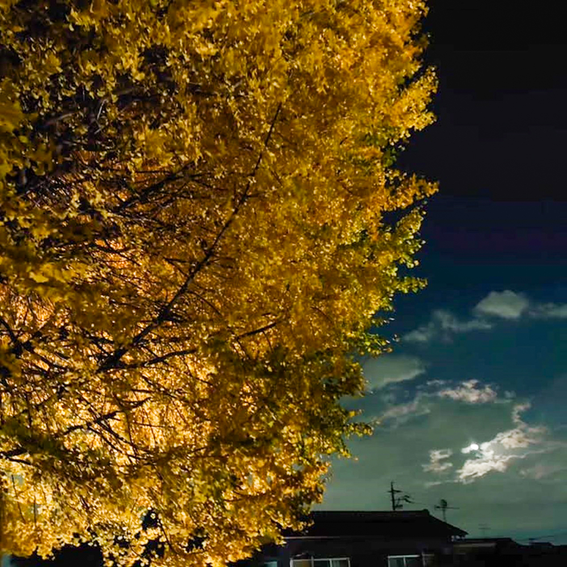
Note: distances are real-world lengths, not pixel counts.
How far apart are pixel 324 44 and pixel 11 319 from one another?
15.2 feet

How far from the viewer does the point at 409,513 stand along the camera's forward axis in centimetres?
2862

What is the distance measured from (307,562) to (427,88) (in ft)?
57.4

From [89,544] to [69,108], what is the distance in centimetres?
721

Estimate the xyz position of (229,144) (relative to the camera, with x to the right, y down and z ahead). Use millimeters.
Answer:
(-542, -1401, 7258)

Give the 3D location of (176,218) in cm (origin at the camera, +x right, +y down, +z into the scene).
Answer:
(-117, -71, 783)

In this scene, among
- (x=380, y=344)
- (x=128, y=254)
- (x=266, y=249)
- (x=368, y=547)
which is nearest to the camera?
(x=266, y=249)

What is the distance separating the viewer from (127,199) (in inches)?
316

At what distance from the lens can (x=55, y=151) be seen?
6.63 m

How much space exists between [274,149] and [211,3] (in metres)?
1.71

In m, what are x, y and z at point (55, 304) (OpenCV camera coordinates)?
(-2.18, 0.20, 6.86)

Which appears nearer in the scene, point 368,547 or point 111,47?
point 111,47

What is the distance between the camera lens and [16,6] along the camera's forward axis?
21.9 feet

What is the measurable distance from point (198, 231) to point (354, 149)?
11.7 feet

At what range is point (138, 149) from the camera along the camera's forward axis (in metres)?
6.96

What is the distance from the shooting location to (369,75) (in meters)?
9.79

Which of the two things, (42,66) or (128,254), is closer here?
(42,66)

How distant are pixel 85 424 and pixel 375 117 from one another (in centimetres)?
622

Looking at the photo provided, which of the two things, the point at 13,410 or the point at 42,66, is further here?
the point at 13,410

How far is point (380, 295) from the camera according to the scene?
428 inches

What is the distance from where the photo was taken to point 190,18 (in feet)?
19.1

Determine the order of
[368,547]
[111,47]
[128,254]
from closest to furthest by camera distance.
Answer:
[111,47] < [128,254] < [368,547]

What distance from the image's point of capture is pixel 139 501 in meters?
9.68
